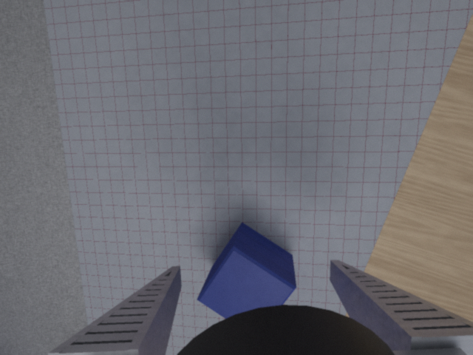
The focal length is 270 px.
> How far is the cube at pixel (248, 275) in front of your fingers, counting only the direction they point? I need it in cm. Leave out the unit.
2.2
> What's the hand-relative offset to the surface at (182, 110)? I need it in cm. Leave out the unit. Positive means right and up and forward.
-4.3, 7.8, 6.9
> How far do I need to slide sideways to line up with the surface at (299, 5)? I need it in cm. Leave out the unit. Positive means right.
2.9
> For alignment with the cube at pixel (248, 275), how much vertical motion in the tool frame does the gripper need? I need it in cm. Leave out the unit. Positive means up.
-1.4
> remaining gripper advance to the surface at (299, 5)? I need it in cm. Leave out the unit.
5.6
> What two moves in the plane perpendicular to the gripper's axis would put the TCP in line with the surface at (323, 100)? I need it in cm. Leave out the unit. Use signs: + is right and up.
4.5, 8.3
